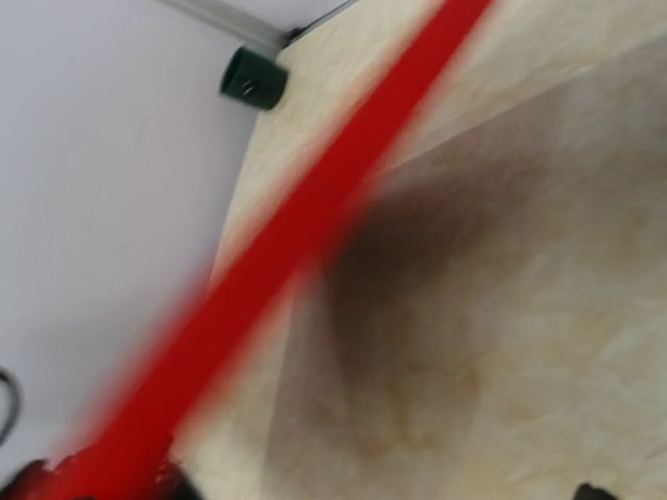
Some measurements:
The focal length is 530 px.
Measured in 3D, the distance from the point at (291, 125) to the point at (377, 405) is 47.0 centimetres.
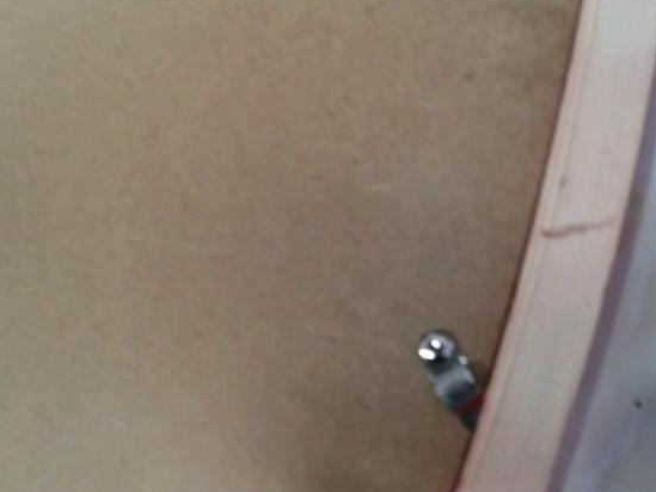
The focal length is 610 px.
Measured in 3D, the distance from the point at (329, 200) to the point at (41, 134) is 9.4 centimetres.
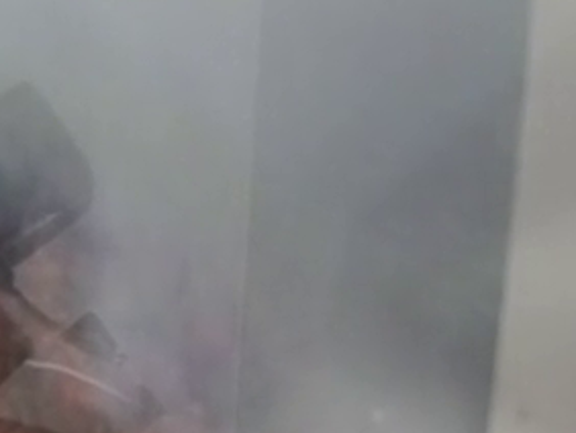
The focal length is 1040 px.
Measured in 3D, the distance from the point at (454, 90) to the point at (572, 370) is 3.6 centimetres.
